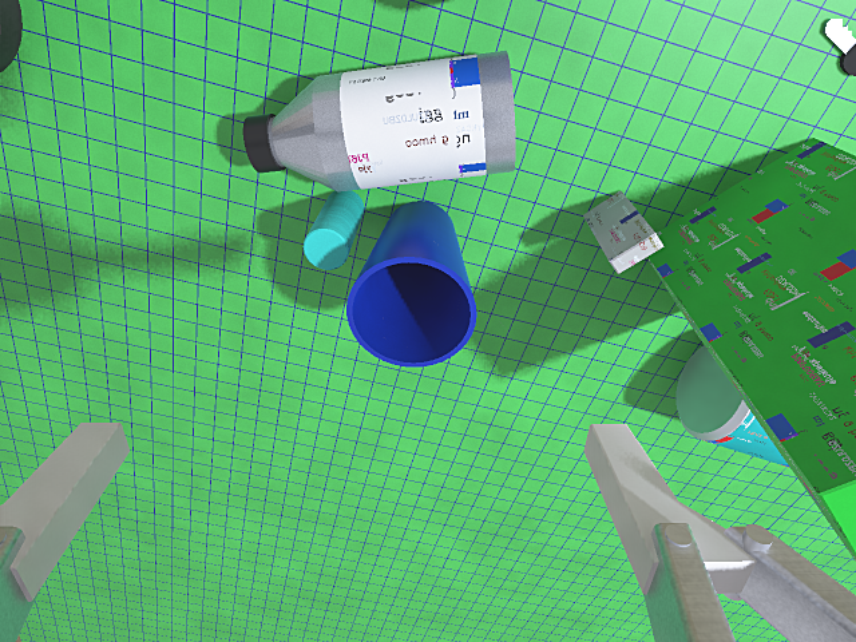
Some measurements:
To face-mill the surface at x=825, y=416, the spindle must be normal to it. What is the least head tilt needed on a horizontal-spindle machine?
0°
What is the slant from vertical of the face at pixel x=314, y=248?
90°
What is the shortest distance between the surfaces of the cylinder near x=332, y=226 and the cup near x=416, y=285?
1.0 centimeters
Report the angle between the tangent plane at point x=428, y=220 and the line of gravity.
6°
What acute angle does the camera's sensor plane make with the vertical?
57°
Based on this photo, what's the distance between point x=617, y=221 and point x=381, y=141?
14.4 centimeters
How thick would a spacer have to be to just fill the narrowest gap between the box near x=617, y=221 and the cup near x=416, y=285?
7.6 centimeters
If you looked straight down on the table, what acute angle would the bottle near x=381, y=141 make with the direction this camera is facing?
80°
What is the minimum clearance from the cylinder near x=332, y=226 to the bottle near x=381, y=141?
1.0 centimeters
